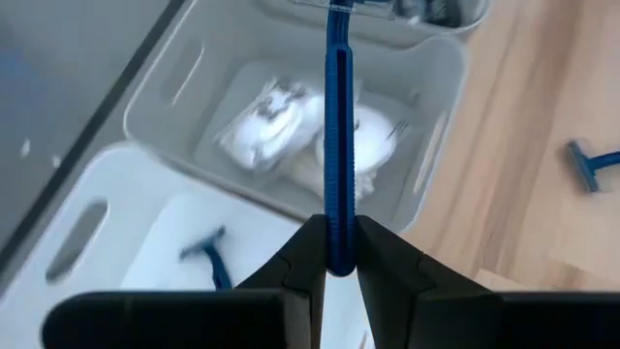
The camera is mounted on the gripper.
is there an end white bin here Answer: yes
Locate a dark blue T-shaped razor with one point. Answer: column 337, row 145
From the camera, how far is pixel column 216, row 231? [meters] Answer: Somewhere near 0.251 m.
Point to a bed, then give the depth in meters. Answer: I don't see the bed anywhere in the frame.
